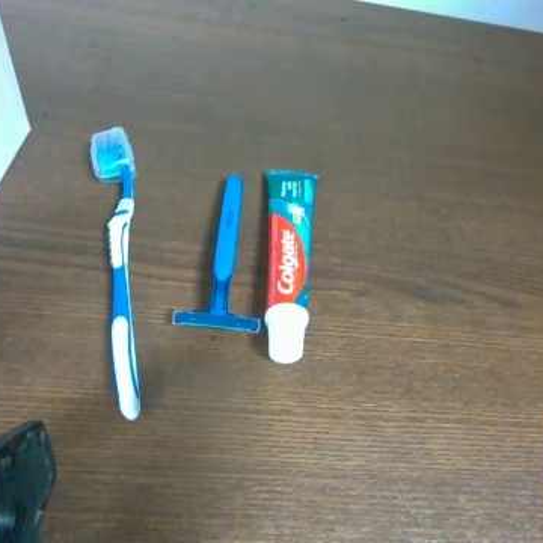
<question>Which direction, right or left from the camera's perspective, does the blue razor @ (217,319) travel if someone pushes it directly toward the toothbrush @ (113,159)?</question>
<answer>Left.</answer>
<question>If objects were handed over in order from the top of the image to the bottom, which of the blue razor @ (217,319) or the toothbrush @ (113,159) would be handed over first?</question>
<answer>The toothbrush.</answer>
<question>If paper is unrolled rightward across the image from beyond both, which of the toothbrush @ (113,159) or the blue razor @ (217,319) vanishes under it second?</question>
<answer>The blue razor.</answer>
